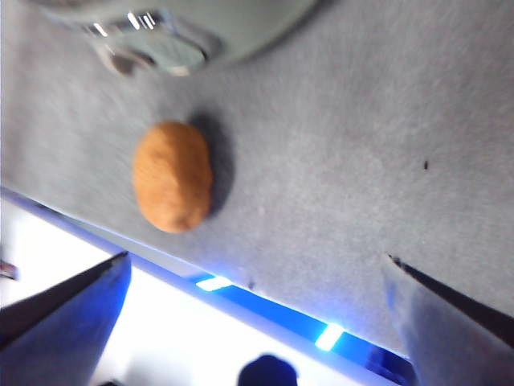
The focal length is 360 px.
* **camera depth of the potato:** 28.1cm
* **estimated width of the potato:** 6.7cm
